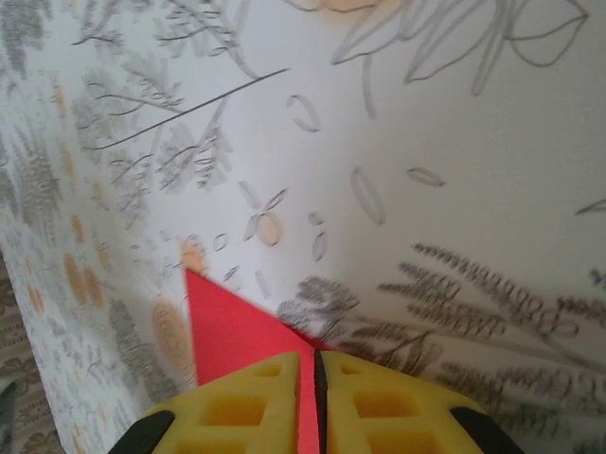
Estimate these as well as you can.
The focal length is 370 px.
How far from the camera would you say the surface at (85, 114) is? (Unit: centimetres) 17.8 centimetres
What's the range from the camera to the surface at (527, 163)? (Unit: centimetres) 5.7 centimetres
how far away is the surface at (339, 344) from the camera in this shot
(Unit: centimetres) 9.5 centimetres
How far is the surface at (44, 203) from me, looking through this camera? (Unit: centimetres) 27.6 centimetres
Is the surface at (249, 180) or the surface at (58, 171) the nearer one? The surface at (249, 180)
